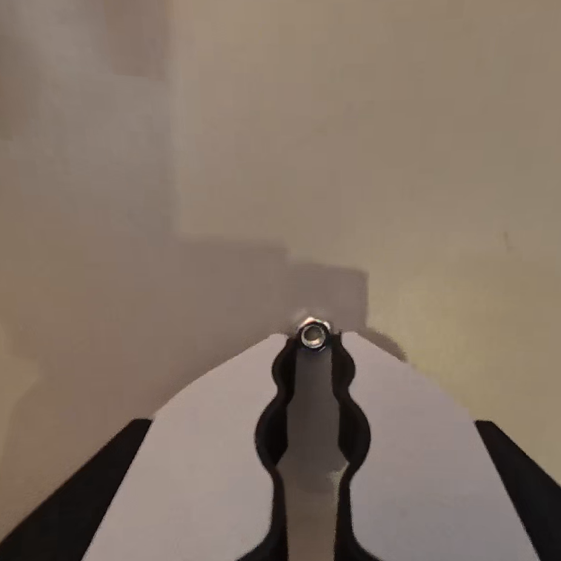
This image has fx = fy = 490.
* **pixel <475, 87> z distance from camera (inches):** 5.3
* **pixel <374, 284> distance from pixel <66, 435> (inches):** 4.1
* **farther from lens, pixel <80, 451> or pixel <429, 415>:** pixel <80, 451>
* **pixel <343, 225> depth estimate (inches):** 5.5
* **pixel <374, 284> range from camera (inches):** 5.6
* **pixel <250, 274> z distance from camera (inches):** 5.6
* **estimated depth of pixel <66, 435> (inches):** 5.9
